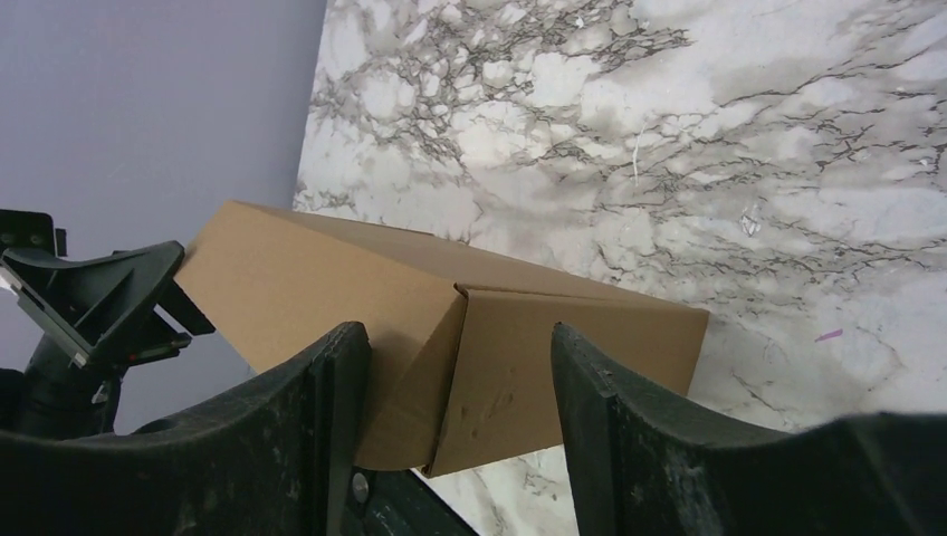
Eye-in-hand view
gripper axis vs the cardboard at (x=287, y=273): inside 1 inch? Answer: No.
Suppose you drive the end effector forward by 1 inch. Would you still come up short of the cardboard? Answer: Yes.
